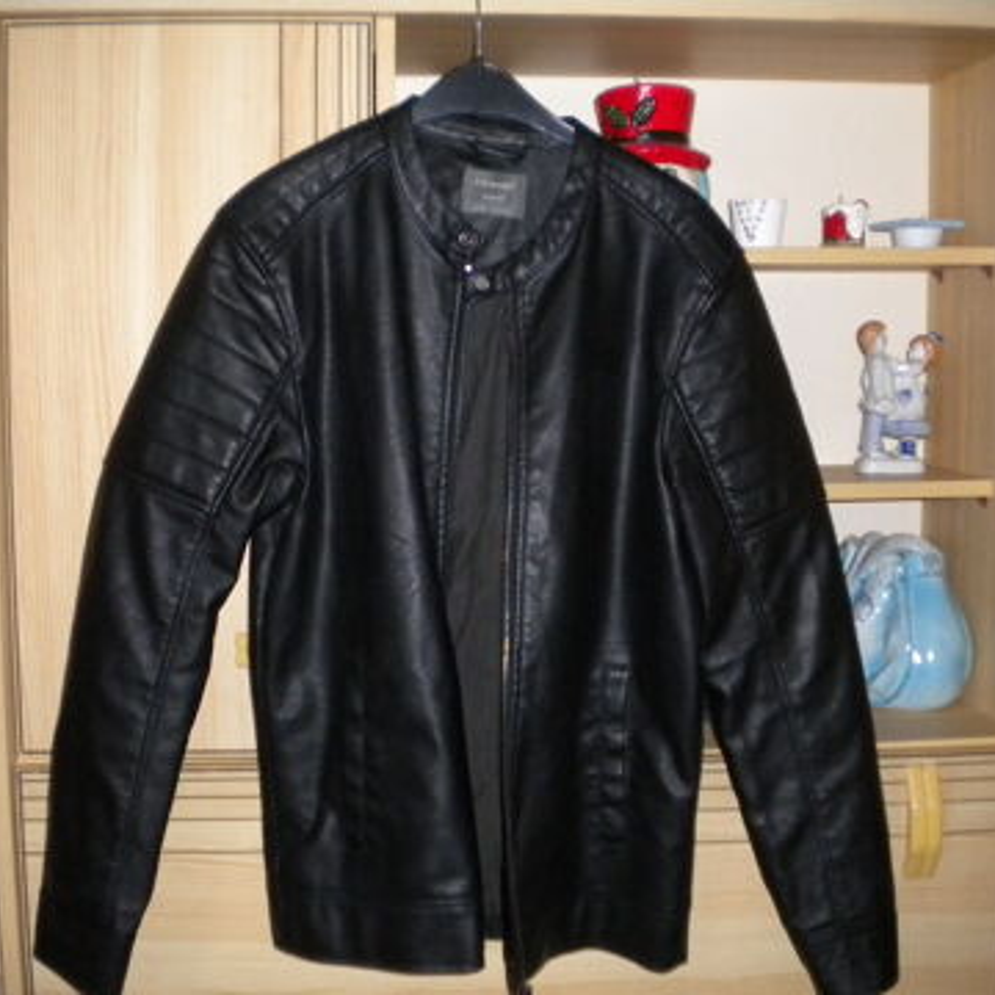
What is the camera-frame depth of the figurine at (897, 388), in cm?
157.0
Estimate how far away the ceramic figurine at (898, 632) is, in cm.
156.0
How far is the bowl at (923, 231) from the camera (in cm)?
150.0
